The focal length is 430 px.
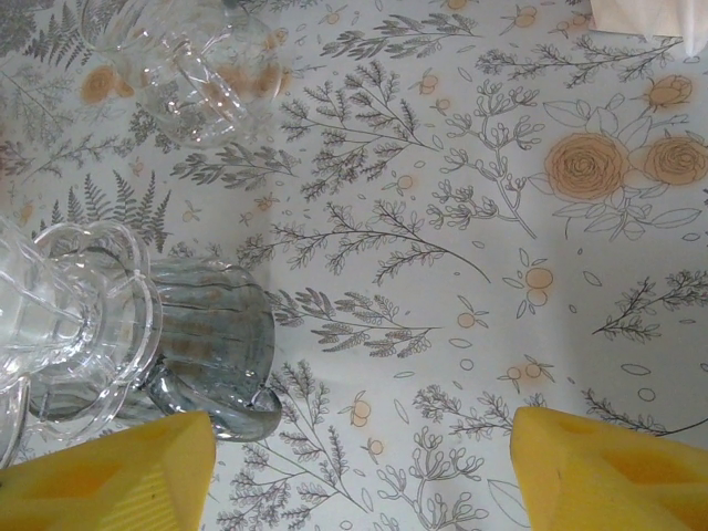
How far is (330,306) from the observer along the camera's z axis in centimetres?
25.5

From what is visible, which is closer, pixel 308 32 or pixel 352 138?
pixel 352 138

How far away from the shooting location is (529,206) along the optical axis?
0.231 metres

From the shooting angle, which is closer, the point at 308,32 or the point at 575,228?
the point at 575,228

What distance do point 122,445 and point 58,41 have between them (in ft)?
1.673

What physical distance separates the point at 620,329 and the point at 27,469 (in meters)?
0.221

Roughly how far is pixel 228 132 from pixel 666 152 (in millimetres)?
261

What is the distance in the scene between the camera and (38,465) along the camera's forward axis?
69mm

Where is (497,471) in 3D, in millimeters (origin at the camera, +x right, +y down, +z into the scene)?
(66, 98, 204)

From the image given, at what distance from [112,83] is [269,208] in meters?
0.225

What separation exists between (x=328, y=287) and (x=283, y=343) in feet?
0.141

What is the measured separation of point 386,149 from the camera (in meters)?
0.270

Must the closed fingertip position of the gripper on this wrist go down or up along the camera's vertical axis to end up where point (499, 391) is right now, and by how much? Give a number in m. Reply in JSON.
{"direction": "down", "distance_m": 0.027}

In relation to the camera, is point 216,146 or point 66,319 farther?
point 216,146

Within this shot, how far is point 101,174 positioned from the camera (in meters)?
0.355

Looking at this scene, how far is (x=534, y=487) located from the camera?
3.36 inches

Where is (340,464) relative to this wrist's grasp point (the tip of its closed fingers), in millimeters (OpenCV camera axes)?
(-10, 70, 136)

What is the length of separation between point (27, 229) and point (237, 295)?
0.263 metres

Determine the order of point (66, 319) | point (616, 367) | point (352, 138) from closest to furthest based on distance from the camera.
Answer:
point (66, 319), point (616, 367), point (352, 138)

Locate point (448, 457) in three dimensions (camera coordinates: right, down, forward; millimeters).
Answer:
(45, 95, 212)

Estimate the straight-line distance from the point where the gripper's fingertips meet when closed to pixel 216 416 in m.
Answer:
0.106

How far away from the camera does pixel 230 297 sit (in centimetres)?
23.2

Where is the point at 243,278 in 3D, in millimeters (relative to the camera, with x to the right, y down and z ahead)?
(-66, 8, 252)

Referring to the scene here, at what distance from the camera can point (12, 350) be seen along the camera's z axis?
0.140 m

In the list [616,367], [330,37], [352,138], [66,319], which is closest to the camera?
[66,319]

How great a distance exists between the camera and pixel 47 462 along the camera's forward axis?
69 millimetres

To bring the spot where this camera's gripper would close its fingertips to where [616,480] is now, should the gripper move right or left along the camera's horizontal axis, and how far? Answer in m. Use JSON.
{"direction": "right", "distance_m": 0.038}
